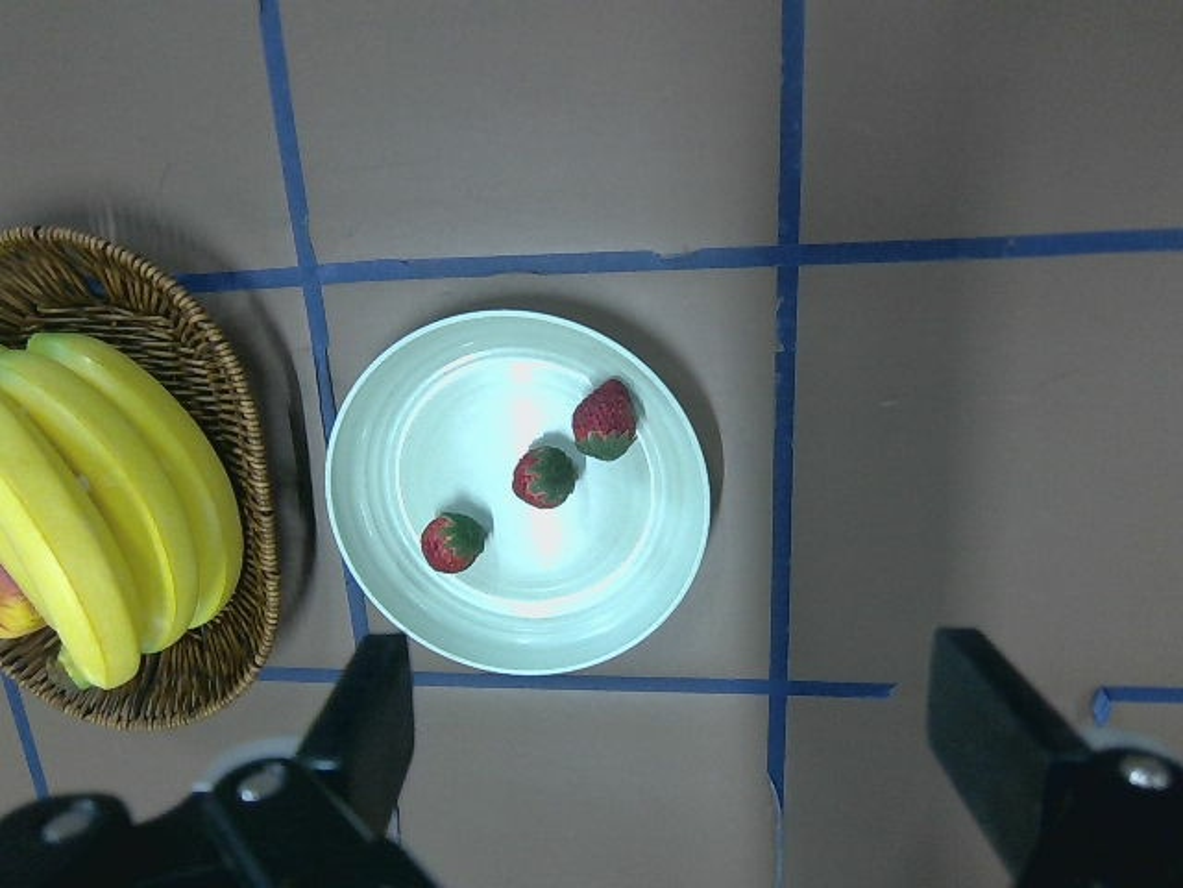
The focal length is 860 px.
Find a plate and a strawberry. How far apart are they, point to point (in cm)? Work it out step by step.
Plate: pixel (568, 583), depth ≈ 47.0 cm
Strawberry: pixel (605, 415), depth ≈ 40.5 cm
Offset in the image plane ≈ 9.2 cm
Depth offset = 47.0 − 40.5 = 6.5 cm
Distance = √(offset in the image plane² + depth offset²) = √(9.2² + 6.5²) = 11.3 cm
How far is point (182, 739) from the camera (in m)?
0.542
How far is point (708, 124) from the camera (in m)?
0.395
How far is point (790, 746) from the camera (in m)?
0.493
